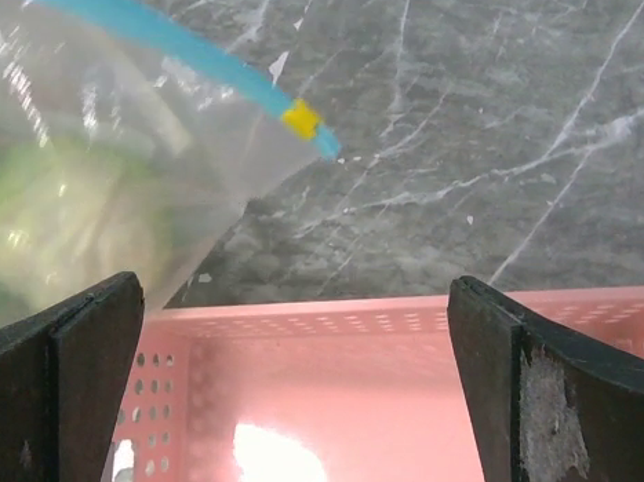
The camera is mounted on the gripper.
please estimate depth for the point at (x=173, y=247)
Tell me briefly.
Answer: Its depth is about 27.5 cm.
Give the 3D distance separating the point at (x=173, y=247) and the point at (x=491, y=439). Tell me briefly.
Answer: About 19.7 cm apart.
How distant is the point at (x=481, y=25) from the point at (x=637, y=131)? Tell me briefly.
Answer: About 12.3 cm apart.
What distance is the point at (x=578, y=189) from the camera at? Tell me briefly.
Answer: Depth: 33.1 cm.
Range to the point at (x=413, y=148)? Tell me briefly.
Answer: It's 35.9 cm away.
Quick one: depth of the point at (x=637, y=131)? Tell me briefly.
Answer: About 33.2 cm from the camera.
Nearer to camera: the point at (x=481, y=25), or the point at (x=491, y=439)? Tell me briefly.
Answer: The point at (x=491, y=439), it seems.
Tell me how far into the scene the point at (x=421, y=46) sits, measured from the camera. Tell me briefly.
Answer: It's 37.5 cm away.
